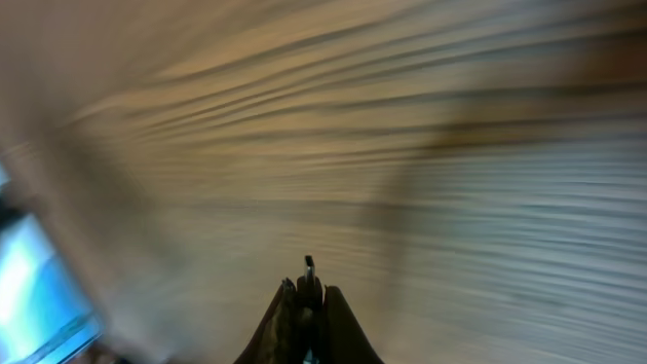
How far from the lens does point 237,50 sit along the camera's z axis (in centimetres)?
12.9

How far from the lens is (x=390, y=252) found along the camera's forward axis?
0.137 m

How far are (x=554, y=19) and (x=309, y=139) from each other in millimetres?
83

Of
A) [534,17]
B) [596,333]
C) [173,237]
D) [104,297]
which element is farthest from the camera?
[104,297]

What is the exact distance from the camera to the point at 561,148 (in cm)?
8.5

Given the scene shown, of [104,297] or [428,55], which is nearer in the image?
[428,55]

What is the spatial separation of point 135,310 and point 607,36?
559 millimetres

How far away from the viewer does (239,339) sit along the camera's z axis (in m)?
0.289

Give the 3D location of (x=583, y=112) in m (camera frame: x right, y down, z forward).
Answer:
(0.062, -0.017, 0.079)

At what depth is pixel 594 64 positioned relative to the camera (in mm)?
74

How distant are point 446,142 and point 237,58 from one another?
0.280 feet

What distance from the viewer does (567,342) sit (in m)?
0.112

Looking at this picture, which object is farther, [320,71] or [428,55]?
[320,71]

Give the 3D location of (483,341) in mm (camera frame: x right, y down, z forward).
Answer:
(64, 64, 133)

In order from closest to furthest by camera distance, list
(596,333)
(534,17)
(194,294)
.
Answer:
1. (534,17)
2. (596,333)
3. (194,294)

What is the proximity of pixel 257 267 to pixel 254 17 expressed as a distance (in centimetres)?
14.4

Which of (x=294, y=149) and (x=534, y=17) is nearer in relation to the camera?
(x=534, y=17)

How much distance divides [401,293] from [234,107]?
109 millimetres

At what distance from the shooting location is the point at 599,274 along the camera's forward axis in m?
0.096

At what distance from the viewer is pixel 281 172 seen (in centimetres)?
14.9

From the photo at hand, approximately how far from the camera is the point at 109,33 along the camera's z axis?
0.171 meters

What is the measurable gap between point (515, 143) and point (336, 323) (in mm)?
67

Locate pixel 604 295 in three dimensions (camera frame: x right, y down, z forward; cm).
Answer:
(8.3, 3.3, 9.8)
